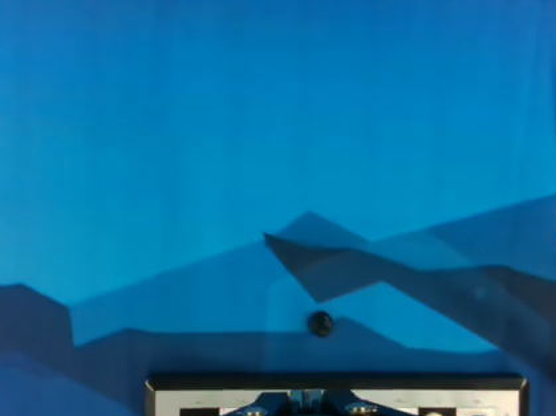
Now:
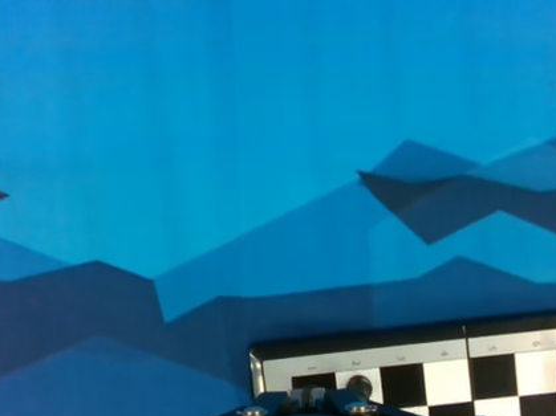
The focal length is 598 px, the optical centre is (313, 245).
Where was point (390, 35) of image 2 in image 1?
[303, 121]
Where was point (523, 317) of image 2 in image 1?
[393, 377]
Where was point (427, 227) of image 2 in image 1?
[319, 288]
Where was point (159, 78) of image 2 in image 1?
[99, 132]
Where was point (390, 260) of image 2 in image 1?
[283, 313]
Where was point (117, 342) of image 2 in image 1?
[30, 358]
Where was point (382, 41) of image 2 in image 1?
[296, 126]
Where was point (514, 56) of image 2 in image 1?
[406, 152]
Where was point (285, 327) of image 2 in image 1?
[183, 362]
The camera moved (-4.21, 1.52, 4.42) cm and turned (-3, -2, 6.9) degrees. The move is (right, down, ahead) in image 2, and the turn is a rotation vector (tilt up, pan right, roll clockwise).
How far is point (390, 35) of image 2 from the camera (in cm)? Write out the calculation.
Same point in image 1: (303, 121)
Lens distortion: small
Corrected for the turn = (303, 121) rotated by (3, 2, -6.9) degrees = (307, 89)
Parallax in x = 307 - 390 = -83 px
Pixels from centre = 307 - 313 = -6 px
Depth = (focal length * move right - pixels from centre * move ahead) / parallax = (598 * (-4.21) - (-6) * 4.42) / (-83) = (-2517.58 - (-26.52)) / (-83) = -2491.06 / (-83) = 30.0 cm
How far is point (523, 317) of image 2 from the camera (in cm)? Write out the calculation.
Same point in image 1: (393, 377)
Lens distortion: small
Corrected for the turn = (393, 377) rotated by (3, 2, -6.9) degrees = (427, 334)
Parallax in x = 427 - 523 = -96 px
Pixels from centre = 427 - 313 = 114 px
Depth = (focal length * move right - pixels from centre * move ahead) / parallax = (598 * (-4.21) - 114 * 4.42) / (-96) = (-2517.58 - 503.88) / (-96) = -3021.46 / (-96) = 31.5 cm
